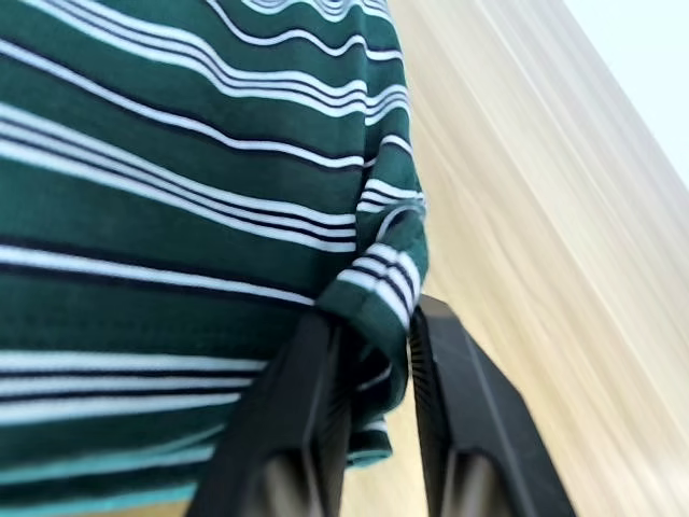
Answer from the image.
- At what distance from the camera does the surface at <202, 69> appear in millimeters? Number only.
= 119
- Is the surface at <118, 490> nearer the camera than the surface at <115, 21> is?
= yes
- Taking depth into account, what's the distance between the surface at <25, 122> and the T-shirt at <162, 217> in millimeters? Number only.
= 42
